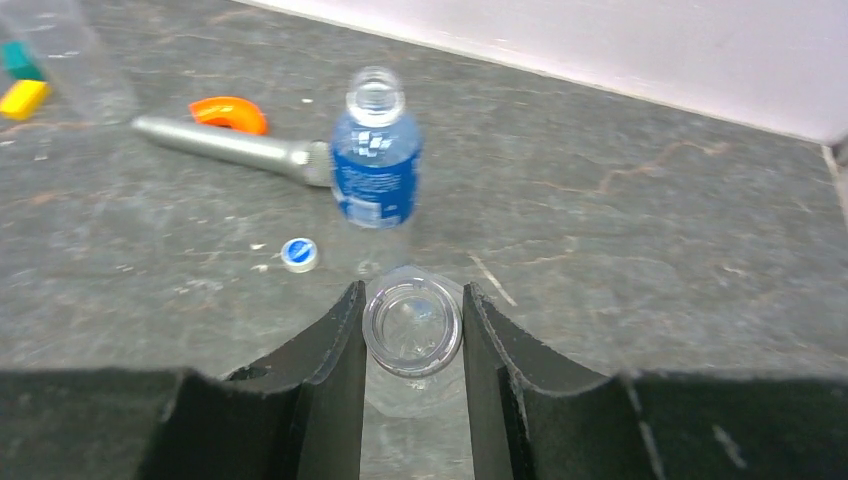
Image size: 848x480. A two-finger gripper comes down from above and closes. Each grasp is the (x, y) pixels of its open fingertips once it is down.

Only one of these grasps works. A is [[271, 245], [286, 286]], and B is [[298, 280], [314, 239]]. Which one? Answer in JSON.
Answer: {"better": "B", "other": "slips"}

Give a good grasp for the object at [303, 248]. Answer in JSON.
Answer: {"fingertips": [[275, 267], [327, 248]]}

